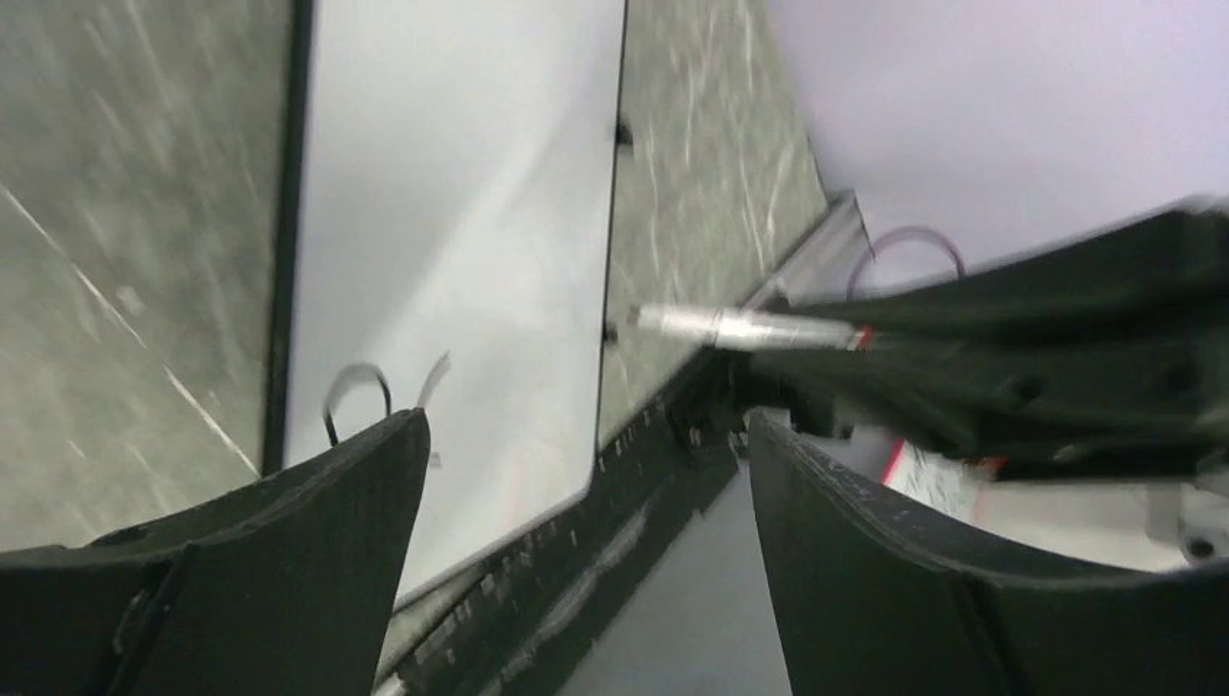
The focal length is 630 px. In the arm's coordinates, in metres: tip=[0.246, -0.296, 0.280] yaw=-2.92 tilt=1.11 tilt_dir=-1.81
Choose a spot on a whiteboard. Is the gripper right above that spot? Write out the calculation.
Whiteboard: at (458, 145)
Where the gripper would land: (293, 396)
Gap right in the picture ≈ 0.020 m
Gap up in the picture ≈ 0.104 m
Picture right, in the arm's axes = (cos(yaw), sin(yaw)) = (cos(-2.92), sin(-2.92)) = (-0.976, -0.220)
Picture up, in the arm's axes = (-sin(yaw), cos(yaw)) = (0.220, -0.976)
Move = gap right * picture right + gap up * picture up = 0.020 * (-0.976, -0.220) + 0.104 * (0.220, -0.976) = (0.003, -0.106) m
Goal = tip + move = (0.246, -0.296) + (0.003, -0.106) = (0.249, -0.402) m
Length of the move = sqrt(0.003^2 + (-0.106)^2) = 0.106 m
Lined up (within 0.02 m)? 0.106 >= 0.02, so no
